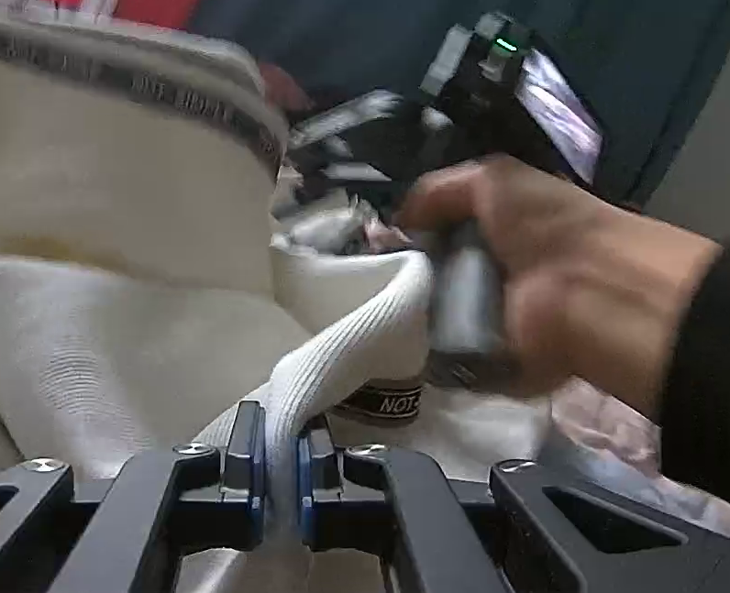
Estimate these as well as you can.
Checking point [675, 82] against point [635, 345], the farther from the camera turns out to be point [675, 82].
Of point [626, 532] and point [624, 174], nearest the camera position is point [626, 532].
The distance from the camera to point [609, 286] is 22.2 centimetres.
The camera is separated from point [576, 516] by 8.7 centimetres.
Point [706, 163] is at a depth of 193.9 centimetres.
The actual distance between point [635, 345] and point [576, 516] is close to 13.5 centimetres.
